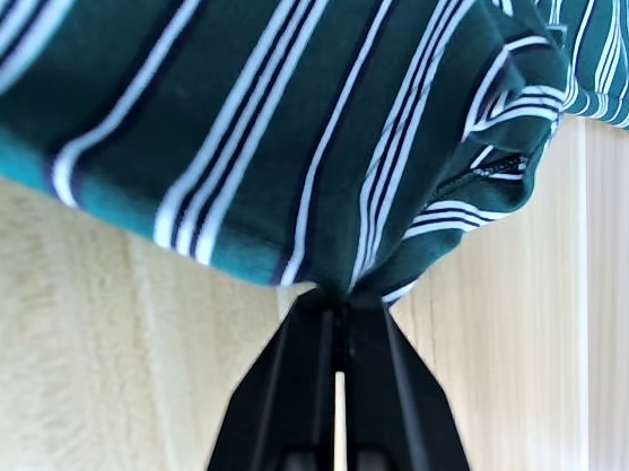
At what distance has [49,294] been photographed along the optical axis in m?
0.089

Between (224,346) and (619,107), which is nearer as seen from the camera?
(224,346)

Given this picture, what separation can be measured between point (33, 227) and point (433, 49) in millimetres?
132

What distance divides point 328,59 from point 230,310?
0.268 feet

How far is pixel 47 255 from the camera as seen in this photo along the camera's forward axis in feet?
0.293

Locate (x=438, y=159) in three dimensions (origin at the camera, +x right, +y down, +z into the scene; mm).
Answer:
(42, -25, 120)

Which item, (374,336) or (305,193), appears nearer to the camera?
(374,336)

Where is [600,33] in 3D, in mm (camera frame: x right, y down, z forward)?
(155, -110, 197)

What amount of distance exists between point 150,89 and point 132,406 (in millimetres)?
89

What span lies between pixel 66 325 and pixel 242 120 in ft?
0.242

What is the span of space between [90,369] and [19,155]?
59 mm

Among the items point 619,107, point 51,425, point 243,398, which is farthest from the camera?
point 619,107

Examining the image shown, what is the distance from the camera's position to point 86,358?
9.3cm

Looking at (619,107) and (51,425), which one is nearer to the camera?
(51,425)

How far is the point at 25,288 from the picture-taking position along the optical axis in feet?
0.285

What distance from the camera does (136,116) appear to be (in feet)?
0.287

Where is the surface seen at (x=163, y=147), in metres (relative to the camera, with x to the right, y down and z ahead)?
(-0.038, -0.022, 0.089)

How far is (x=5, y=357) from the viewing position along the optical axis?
8.4cm

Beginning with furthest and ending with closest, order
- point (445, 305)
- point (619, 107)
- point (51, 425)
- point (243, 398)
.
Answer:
1. point (619, 107)
2. point (445, 305)
3. point (51, 425)
4. point (243, 398)

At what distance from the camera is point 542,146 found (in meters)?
0.145

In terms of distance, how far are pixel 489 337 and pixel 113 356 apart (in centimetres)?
17.1

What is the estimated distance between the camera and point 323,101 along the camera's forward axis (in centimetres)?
10.3

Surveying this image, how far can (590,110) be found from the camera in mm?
201
